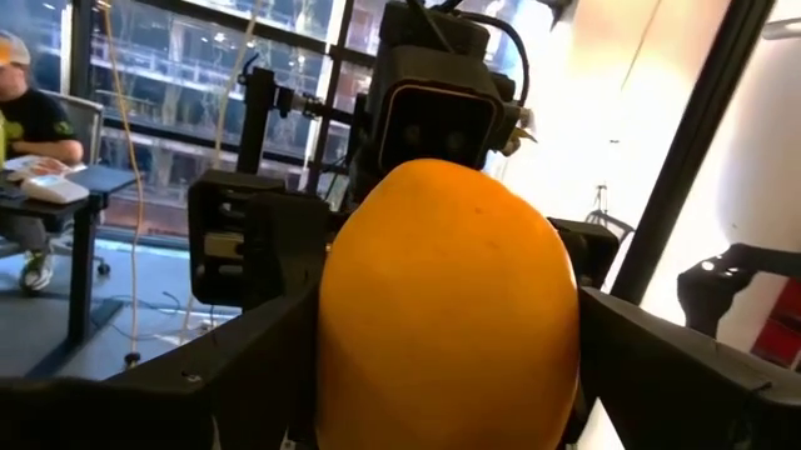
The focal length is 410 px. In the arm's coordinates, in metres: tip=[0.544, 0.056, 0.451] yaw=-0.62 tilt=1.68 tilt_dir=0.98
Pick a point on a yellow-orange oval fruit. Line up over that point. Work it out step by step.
Yellow-orange oval fruit: at (448, 356)
Where the gripper would land: (441, 299)
Error right in the image ≈ 0.000 m
Error up in the image ≈ -0.026 m
Image right, in the arm's axes = (cos(yaw), sin(yaw)) = (cos(-0.62), sin(-0.62)) = (0.814, -0.581)
Image up, in the arm's axes = (-sin(yaw), cos(yaw)) = (0.581, 0.814)
Move = error right · image right + error up · image up = 0.000 · (0.814, -0.581) + (-0.026) · (0.581, 0.814) = (-0.015, -0.021) m
Target = tip + move = (0.544, 0.056) + (-0.015, -0.021) = (0.529, 0.035) m
Length of the move = √((-0.015)² + (-0.021)²) = 0.026 m
Lined up before the move (within 0.02 m)? 0.026 ≥ 0.02, so no
